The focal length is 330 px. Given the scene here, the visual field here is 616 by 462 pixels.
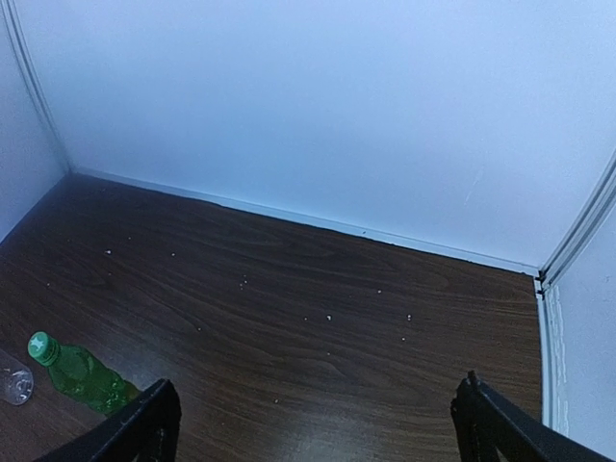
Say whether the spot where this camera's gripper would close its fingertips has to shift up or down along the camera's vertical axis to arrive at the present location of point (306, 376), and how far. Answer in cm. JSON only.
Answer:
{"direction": "down", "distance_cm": 13.0}

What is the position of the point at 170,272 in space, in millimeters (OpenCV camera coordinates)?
(-229, 70, 491)

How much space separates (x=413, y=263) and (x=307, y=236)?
179mm

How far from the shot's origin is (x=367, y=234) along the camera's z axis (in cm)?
54.9

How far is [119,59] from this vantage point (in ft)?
1.530

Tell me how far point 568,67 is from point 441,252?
0.350 m

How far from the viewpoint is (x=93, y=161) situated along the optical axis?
690 mm

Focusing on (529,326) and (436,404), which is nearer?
(436,404)

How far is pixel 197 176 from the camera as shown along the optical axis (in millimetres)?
610

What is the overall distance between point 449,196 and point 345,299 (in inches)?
8.78

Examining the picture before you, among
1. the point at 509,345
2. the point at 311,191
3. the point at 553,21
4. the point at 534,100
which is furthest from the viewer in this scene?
the point at 311,191

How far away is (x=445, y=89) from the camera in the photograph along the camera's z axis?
365 mm

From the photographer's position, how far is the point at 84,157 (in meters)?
0.692

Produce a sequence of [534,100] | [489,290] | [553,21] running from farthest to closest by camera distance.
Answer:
1. [489,290]
2. [534,100]
3. [553,21]

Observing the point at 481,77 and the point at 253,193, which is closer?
the point at 481,77

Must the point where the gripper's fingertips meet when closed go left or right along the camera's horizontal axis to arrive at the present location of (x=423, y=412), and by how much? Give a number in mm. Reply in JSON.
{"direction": "right", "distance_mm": 134}

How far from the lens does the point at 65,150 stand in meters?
0.699

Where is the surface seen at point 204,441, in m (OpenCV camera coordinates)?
(-0.128, 0.251, 0.316)

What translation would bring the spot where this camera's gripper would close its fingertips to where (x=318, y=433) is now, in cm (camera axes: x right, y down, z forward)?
(0.5, 18.2, 23.6)

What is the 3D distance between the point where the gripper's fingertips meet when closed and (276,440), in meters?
0.301

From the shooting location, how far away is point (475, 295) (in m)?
0.457

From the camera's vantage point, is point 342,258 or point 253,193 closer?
point 342,258

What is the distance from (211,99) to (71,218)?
42.4 cm

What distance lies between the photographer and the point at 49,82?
55.0cm

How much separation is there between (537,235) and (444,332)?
0.238 meters

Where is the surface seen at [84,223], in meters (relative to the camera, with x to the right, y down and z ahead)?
(-0.480, -0.011, 0.571)

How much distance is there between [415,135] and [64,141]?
0.857m
